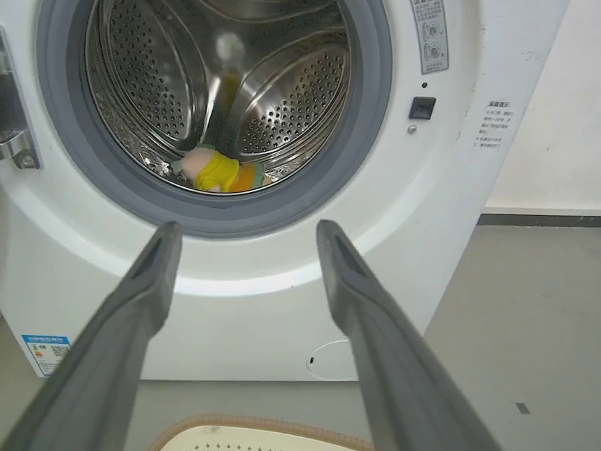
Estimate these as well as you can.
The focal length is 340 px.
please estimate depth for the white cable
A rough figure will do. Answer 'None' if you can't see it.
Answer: None
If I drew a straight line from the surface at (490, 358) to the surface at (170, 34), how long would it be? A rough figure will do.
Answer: approximately 88 cm
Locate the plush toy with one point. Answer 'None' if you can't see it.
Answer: (218, 172)
